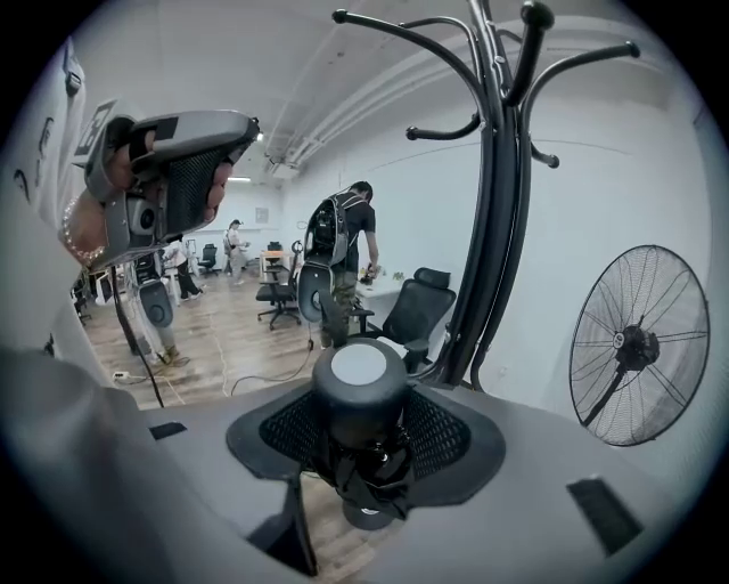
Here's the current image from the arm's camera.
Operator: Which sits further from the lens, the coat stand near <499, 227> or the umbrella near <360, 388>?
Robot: coat stand
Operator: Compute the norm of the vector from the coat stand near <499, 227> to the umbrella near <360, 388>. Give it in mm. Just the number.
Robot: 186
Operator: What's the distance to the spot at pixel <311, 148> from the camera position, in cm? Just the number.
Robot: 232.7
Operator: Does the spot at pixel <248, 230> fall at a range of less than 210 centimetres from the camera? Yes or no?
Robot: no
